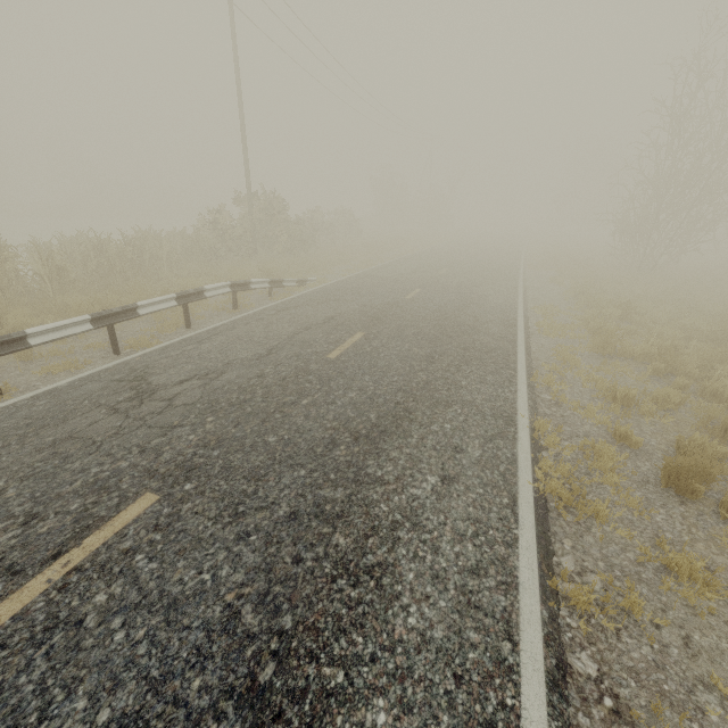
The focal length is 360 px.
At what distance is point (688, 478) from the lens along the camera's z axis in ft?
14.5

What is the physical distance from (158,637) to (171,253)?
15.4 metres

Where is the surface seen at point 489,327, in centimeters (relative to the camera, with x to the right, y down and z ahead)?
(344, -101, 996)

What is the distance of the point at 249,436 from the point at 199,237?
47.5 feet

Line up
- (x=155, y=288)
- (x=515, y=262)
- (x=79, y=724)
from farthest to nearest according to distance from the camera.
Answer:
(x=515, y=262), (x=155, y=288), (x=79, y=724)

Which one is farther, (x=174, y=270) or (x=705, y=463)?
(x=174, y=270)

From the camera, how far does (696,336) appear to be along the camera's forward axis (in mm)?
10117

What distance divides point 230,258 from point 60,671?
18.9 m

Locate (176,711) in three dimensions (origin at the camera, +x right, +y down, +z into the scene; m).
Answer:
(-1.13, 2.09, 2.19)

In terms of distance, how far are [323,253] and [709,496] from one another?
20792 millimetres

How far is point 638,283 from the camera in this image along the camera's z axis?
17609 mm

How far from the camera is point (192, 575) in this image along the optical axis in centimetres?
297

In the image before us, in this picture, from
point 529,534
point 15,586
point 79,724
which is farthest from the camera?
point 529,534

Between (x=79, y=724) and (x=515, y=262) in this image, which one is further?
(x=515, y=262)

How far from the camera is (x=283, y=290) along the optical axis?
13812 mm

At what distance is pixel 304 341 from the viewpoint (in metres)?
8.05

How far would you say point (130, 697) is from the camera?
88.0 inches

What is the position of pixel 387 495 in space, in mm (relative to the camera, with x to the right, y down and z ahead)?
(253, 1425, 3949)

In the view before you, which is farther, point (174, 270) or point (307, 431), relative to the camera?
point (174, 270)

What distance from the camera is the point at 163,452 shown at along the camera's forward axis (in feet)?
14.3

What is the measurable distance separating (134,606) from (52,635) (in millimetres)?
488

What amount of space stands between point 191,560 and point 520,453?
4011mm
